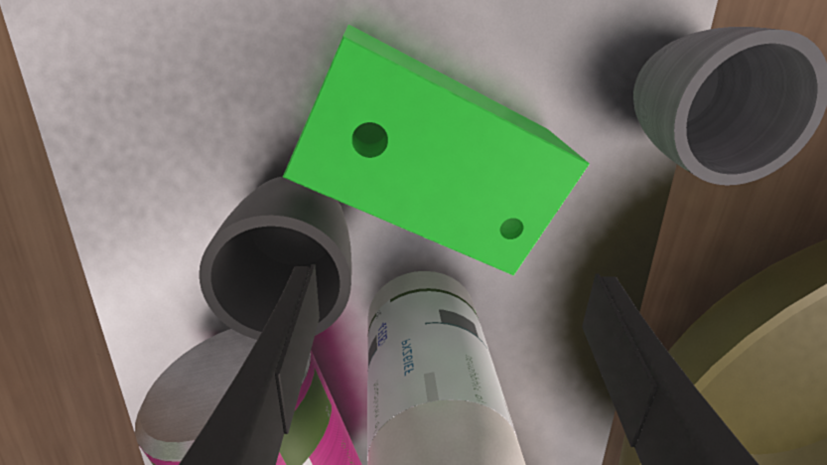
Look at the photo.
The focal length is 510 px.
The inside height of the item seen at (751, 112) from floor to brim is 0.042 m.
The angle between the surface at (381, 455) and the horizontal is 89°.
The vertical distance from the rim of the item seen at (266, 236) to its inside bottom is 0.045 m.
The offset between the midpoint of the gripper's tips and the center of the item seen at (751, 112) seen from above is 0.110 m.
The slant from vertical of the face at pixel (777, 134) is 1°.
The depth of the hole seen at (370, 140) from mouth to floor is 0.016 m.
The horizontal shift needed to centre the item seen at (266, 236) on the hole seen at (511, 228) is 0.085 m.
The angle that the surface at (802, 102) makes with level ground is 89°.
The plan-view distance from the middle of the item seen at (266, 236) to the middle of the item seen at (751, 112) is 0.170 m.
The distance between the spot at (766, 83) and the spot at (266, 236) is 0.204 m.
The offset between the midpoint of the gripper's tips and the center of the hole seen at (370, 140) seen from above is 0.029 m.
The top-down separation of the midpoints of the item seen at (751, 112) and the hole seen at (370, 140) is 0.126 m.
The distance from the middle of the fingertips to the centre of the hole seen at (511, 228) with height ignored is 0.033 m.
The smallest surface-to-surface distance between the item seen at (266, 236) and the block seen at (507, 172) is 0.010 m.
